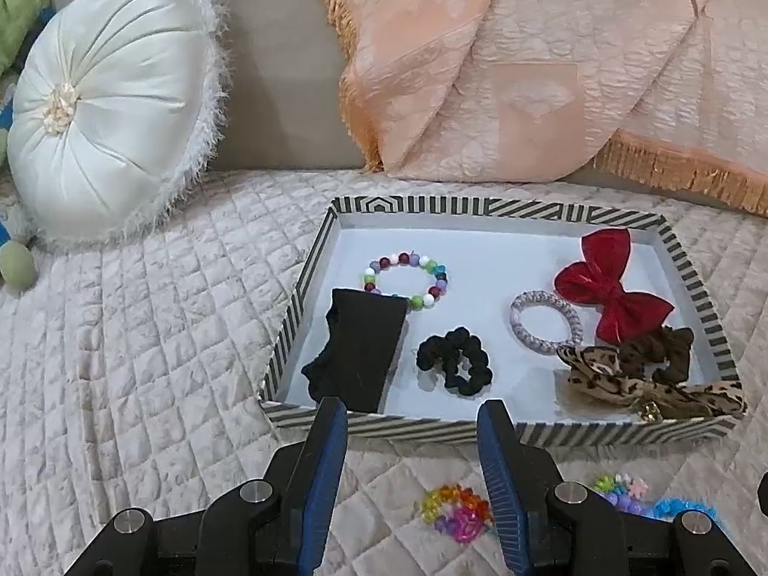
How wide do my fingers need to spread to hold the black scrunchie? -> around 5.1 cm
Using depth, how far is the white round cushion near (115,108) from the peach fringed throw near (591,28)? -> around 52.4 cm
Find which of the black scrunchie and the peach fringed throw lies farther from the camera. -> the peach fringed throw
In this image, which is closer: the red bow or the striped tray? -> the striped tray
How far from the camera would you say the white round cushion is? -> around 36.3 cm
